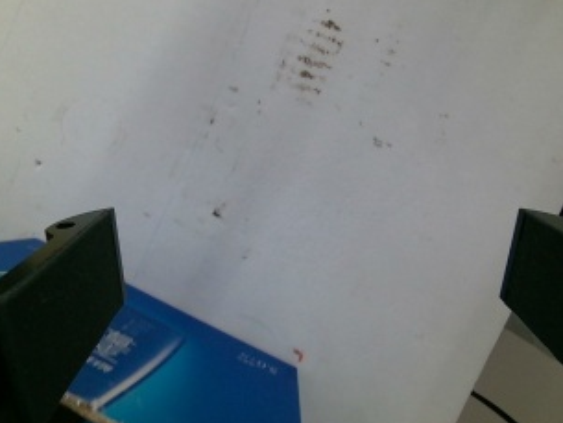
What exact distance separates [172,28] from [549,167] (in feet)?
1.086

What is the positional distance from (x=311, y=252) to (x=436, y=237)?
105 millimetres

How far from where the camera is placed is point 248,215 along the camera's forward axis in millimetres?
331

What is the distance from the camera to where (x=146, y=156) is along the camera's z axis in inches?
12.99

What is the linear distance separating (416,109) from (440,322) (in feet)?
0.582

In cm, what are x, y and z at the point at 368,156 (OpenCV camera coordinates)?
(7.1, -4.5, 33.1)

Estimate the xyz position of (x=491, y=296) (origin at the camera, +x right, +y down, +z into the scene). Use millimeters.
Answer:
(176, 71, 334)

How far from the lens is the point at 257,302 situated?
0.333 metres

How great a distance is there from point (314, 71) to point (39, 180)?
24.5cm

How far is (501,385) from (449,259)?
0.680 metres

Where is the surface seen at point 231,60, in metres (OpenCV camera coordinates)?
(-0.041, -0.124, 0.329)

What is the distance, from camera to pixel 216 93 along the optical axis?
0.329 meters

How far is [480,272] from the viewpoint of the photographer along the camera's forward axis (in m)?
0.334

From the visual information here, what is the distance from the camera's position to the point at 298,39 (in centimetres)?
32.8

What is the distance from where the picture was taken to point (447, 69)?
1.082ft

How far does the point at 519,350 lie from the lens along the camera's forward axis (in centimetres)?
81.4

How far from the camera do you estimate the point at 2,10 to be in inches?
12.87

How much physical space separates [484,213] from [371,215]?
0.094 meters
